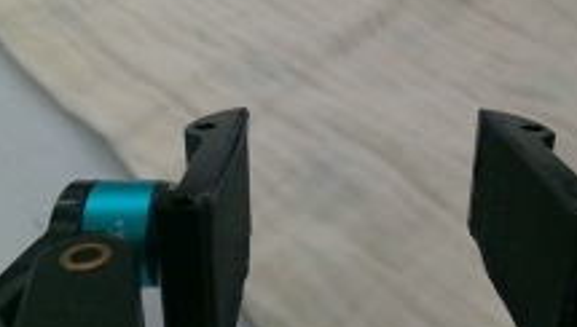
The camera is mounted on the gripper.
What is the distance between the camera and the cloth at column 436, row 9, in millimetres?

217 mm, roughly.

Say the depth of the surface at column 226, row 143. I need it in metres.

Estimated at 0.091 m.

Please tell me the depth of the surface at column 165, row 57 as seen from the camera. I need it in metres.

0.199 m.

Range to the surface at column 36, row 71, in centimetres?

I'd estimate 19.5 cm.

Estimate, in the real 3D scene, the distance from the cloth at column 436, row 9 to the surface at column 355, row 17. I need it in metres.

About 0.032 m, straight-line.

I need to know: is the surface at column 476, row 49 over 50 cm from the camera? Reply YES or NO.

NO

